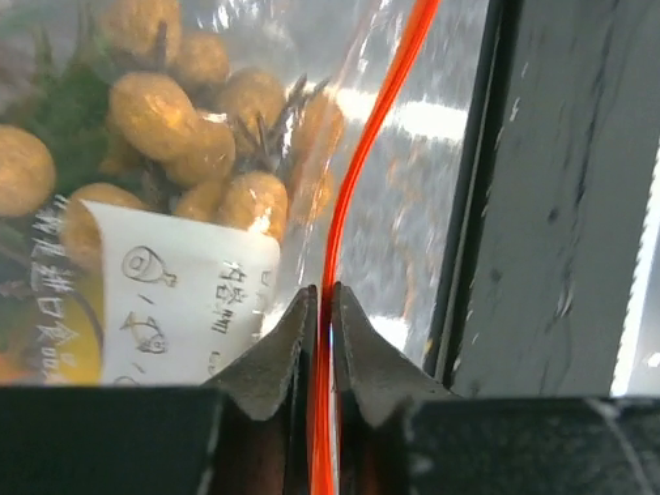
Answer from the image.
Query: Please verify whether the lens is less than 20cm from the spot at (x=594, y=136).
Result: No.
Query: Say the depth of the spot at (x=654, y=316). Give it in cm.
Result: About 33.5cm.
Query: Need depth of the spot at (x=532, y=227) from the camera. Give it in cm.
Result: About 30.2cm.
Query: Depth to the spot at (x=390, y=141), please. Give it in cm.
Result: About 27.3cm.
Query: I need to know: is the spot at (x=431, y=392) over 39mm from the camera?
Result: Yes.
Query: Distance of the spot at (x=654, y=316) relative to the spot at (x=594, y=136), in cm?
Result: About 12.8cm.
